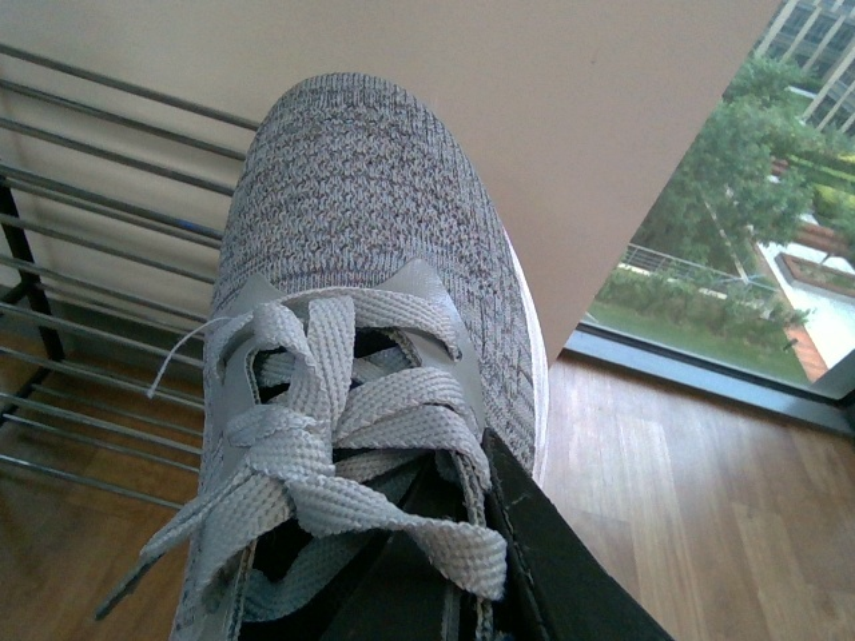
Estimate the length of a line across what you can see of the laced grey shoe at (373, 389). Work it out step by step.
Physical span ≈ 7.2 cm
Opposite edges: (207, 337), (533, 441)
Span in pixels = sqrt((533 - 207)^2 + (441 - 337)^2) = 342 px
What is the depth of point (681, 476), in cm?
101.9
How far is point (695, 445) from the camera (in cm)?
109.2
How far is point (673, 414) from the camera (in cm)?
114.4
